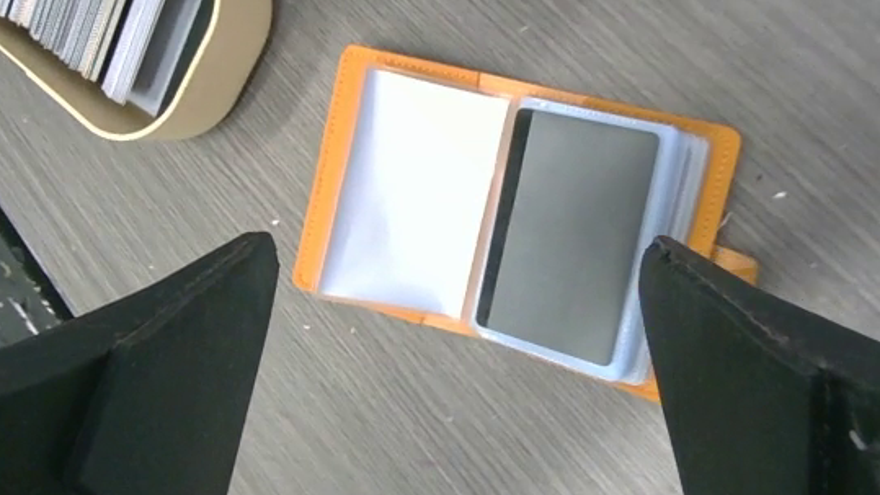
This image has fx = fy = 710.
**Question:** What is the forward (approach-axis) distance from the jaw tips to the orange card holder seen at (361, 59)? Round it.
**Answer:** 13 cm

